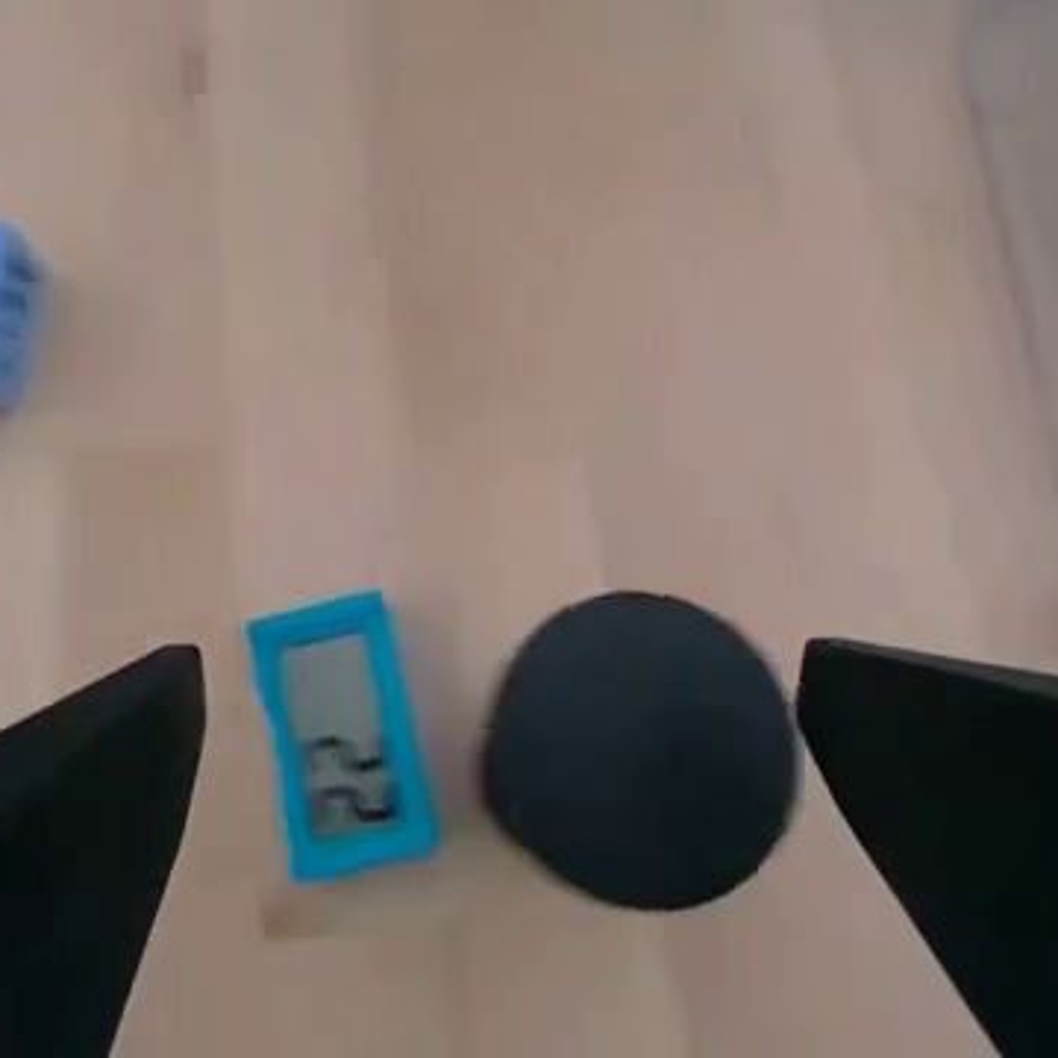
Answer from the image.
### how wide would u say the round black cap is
1.8 inches

